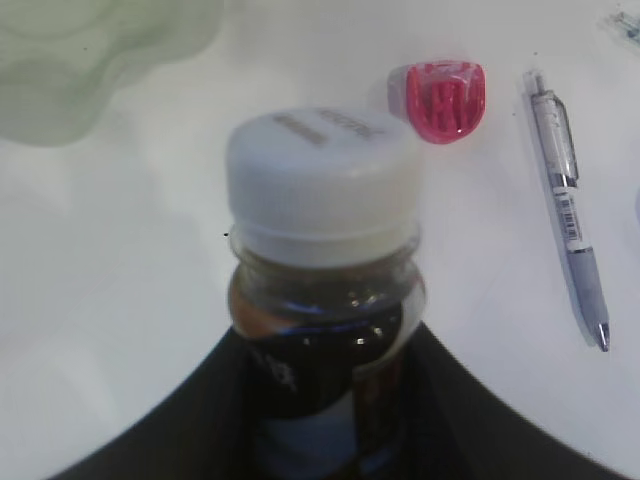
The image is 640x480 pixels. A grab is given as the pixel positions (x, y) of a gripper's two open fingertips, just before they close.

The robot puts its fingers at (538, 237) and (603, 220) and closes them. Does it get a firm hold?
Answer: Yes

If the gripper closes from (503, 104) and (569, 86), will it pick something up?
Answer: No

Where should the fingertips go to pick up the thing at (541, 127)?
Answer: [[517, 212], [612, 197]]

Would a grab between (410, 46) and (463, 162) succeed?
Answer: Yes

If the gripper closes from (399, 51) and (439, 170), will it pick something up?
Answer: Yes

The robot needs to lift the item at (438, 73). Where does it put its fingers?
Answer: [[439, 50], [441, 158]]

